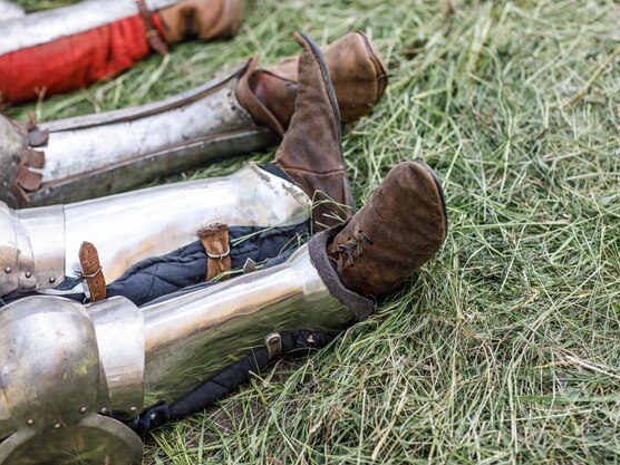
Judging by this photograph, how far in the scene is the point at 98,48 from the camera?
122 inches

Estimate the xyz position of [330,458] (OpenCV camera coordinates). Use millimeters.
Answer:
(46, 506, 1895)

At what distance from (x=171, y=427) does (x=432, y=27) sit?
69.8 inches

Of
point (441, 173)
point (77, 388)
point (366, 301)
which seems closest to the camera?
point (77, 388)

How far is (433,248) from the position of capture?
6.67 ft

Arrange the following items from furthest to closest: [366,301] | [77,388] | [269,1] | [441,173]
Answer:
[269,1] → [441,173] → [366,301] → [77,388]

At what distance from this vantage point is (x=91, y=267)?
2.08 m

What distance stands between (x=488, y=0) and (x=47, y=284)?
1.98 metres

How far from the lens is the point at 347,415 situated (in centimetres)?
196

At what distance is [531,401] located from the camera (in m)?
1.91

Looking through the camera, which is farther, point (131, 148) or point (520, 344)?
point (131, 148)

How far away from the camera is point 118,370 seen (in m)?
1.89

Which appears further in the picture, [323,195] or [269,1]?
[269,1]

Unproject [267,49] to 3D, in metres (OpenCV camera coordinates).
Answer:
(-0.16, -0.70, 3.24)

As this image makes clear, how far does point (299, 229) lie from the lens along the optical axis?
233cm

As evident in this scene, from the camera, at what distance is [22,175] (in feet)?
8.25

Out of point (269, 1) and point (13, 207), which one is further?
point (269, 1)

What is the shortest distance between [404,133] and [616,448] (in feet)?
4.17

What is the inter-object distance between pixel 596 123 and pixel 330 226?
95 centimetres

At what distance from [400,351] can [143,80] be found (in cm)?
164

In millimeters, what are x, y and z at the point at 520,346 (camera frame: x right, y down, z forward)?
(505, 273, 2034)

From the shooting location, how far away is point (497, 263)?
227cm

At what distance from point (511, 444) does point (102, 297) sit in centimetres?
103
